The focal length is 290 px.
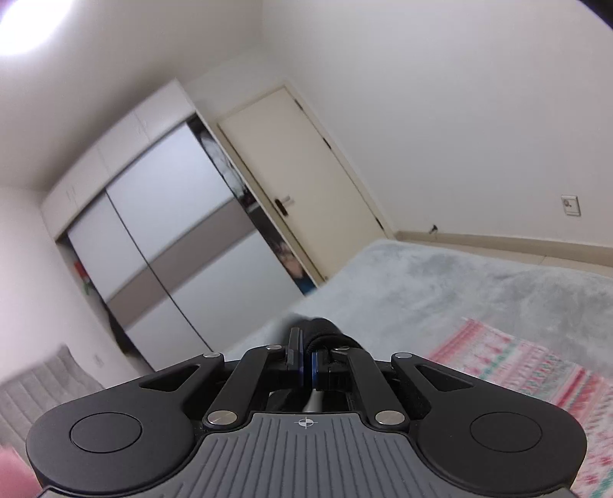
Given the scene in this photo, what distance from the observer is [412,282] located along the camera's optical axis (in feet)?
2.605

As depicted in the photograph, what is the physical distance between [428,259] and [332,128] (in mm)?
1849

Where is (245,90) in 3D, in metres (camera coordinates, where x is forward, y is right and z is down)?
(2.176, -0.607, -1.617)

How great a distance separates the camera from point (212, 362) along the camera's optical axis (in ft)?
0.266

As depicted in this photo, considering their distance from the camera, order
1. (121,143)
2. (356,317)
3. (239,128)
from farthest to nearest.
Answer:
(239,128), (121,143), (356,317)

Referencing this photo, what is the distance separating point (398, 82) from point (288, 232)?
1486 millimetres

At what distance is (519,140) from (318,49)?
1488 mm

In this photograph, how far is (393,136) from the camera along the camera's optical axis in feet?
5.376

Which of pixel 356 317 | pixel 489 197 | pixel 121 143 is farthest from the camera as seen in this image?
pixel 121 143

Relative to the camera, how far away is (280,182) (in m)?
2.349

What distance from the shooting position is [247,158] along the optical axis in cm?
227.0

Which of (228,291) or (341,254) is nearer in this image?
(228,291)

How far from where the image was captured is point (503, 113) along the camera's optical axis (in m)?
0.823

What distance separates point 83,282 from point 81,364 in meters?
0.789

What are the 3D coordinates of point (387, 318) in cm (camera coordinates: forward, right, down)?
(72.6, 20.2, 13.6)

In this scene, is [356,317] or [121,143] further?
[121,143]

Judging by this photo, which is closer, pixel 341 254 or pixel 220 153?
pixel 220 153

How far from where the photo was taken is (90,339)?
5.241 ft

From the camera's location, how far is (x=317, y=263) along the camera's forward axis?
2443 millimetres

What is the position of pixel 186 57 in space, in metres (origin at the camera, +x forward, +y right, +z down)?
(1.769, -1.075, -1.806)

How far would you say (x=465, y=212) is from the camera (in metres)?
1.501

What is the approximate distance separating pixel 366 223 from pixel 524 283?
2.081 meters

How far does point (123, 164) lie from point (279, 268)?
1460 mm
